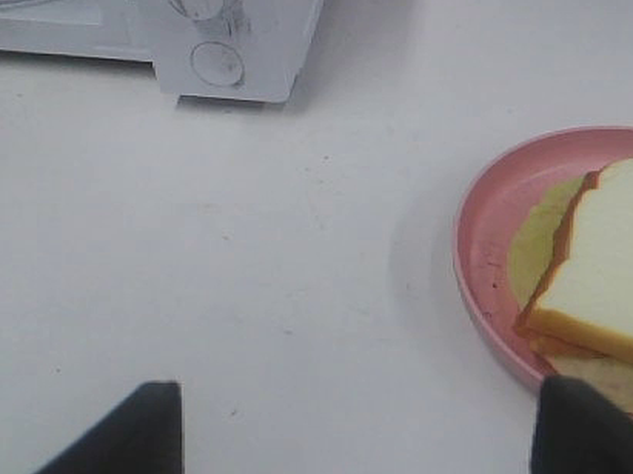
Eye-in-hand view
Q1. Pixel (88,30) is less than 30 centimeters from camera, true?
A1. no

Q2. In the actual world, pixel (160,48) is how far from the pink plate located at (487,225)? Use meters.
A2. Looks like 0.249 meters.

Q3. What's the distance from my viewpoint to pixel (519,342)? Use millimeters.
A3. About 407 millimeters.

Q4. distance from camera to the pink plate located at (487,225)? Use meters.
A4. Approximately 0.465 meters.

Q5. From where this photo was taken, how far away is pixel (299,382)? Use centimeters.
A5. 41.3 centimeters, roughly.

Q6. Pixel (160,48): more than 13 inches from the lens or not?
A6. yes

